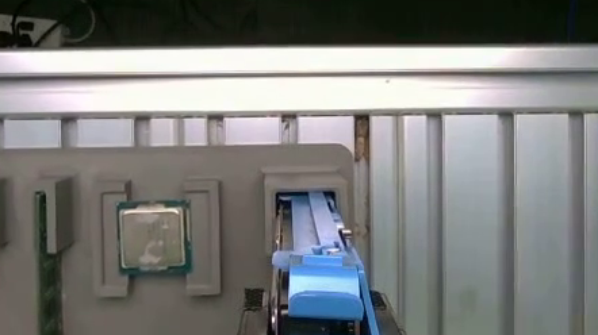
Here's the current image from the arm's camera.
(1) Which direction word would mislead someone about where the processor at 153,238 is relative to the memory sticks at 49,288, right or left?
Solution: left
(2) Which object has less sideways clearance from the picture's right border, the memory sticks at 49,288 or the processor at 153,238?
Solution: the processor
